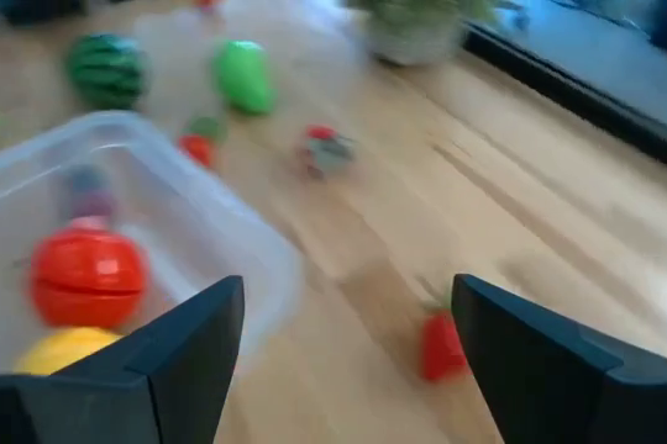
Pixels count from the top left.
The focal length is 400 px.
Find the gripper-frame vertical offset from the pointing axis to the strawberry at pixel 441,345.
6.5 centimetres down
How far forward is the strawberry at pixel 441,345, measured from the fingertips along where the gripper points?
about 6.1 centimetres
For the strawberry at pixel 441,345, what's the left/right correction for the gripper?
4.9 centimetres right
